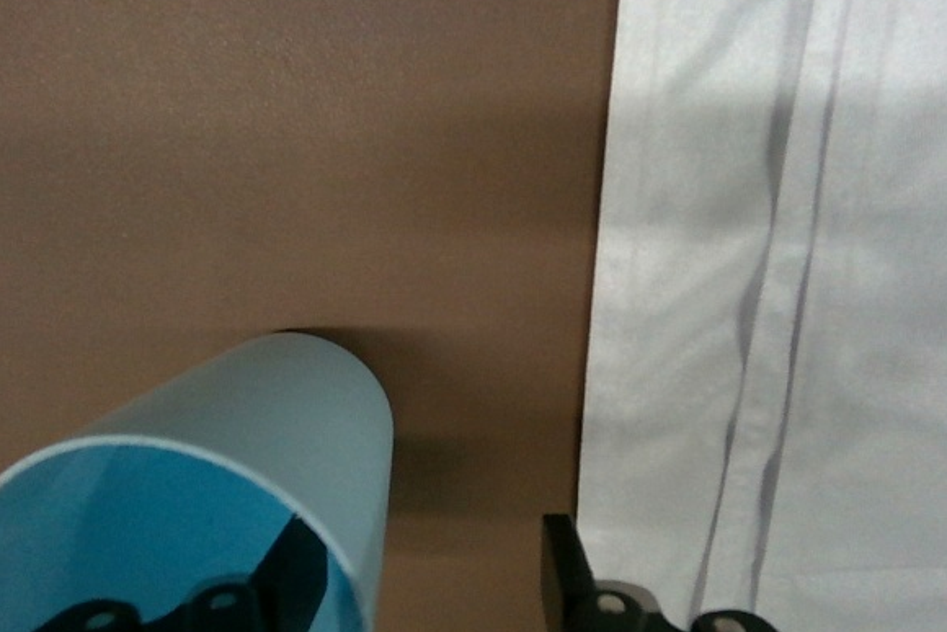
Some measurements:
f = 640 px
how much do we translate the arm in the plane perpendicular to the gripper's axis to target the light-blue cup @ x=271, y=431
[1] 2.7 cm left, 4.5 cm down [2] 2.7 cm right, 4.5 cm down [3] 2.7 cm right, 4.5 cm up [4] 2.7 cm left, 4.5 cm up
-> [4] 2.7 cm left, 4.5 cm up
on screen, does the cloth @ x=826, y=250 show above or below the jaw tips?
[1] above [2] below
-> [1] above
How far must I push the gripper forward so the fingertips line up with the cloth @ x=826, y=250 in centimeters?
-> 0.9 cm
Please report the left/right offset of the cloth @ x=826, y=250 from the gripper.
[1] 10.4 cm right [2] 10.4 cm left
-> [1] 10.4 cm right
